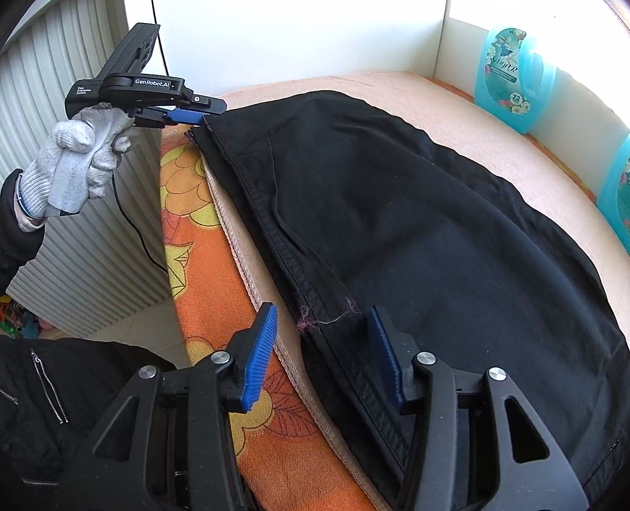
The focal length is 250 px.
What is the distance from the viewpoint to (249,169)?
19.6 centimetres

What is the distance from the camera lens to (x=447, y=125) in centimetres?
27.4

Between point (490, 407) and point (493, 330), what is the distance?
0.09 metres

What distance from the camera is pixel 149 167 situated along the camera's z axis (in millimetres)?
484

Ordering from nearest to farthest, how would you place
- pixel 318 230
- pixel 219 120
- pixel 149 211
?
pixel 318 230
pixel 219 120
pixel 149 211

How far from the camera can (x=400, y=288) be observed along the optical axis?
0.441ft

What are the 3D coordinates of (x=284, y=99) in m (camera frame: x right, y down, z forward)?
(-0.041, -0.209, 0.287)

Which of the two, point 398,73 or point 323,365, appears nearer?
point 323,365

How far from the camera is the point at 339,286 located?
0.453 ft

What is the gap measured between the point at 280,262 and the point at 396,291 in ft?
0.23

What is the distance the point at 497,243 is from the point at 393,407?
12.9 cm

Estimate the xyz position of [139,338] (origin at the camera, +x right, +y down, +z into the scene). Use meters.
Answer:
(-0.713, 0.346, 0.790)

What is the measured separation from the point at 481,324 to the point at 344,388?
0.09 meters

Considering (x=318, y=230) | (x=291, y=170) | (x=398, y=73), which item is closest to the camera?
(x=318, y=230)

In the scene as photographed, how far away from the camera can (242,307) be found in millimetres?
140

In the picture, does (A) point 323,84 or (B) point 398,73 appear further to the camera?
(B) point 398,73

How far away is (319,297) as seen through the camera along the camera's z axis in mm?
134

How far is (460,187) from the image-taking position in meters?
0.17

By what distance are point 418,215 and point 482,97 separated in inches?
17.34

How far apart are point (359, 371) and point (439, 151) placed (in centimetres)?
22.1

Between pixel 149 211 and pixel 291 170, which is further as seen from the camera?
pixel 149 211

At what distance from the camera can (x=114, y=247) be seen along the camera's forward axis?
0.58m

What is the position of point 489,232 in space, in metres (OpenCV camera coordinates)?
(0.124, -0.015, 0.146)
